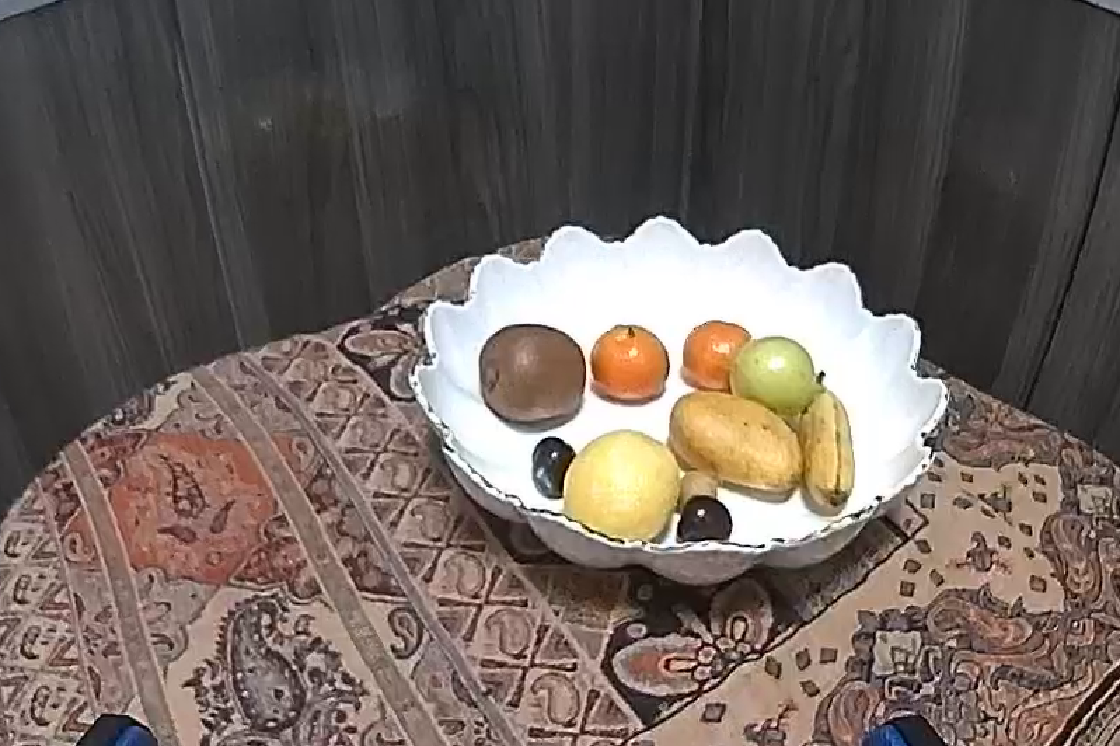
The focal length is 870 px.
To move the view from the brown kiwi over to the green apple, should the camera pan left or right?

Right

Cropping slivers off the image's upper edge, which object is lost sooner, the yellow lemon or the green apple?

The green apple

